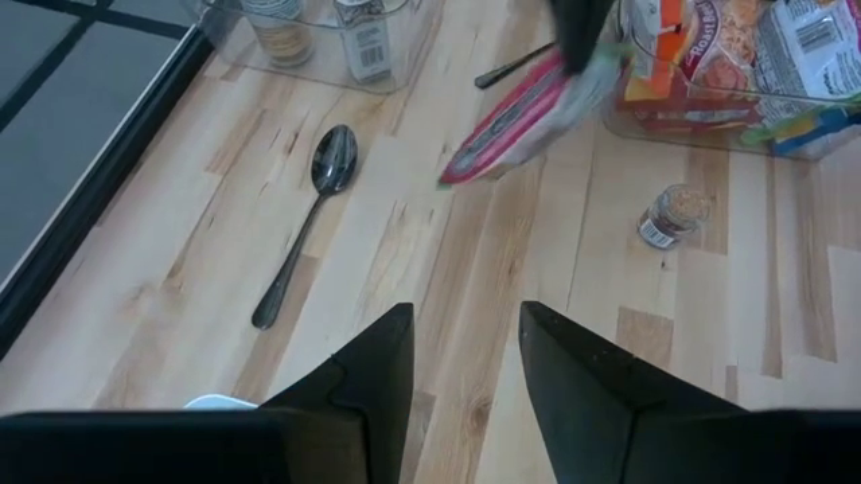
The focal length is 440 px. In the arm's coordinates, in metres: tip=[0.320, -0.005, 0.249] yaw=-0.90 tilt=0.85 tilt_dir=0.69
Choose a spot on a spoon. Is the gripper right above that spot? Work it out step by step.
Spoon: at (308, 214)
Spot straight below the gripper: (456, 429)
Error right in the picture ≈ -0.136 m
Error up in the picture ≈ 0.190 m
Picture right, in the arm's axes = (cos(yaw), sin(yaw)) = (cos(-0.90), sin(-0.90)) = (0.622, -0.783)
Picture up, in the arm's axes = (-sin(yaw), cos(yaw)) = (0.783, 0.622)
Move = error right × picture right + error up × picture up = -0.136 × (0.622, -0.783) + 0.190 × (0.783, 0.622) = (0.064, 0.225) m
Target = tip + move = (0.320, -0.005) + (0.064, 0.225) = (0.384, 0.220) m
Distance to move = √(0.064² + 0.225²) = 0.234 m
Lined up (within 0.02 m)? 0.234 ≥ 0.02, so no
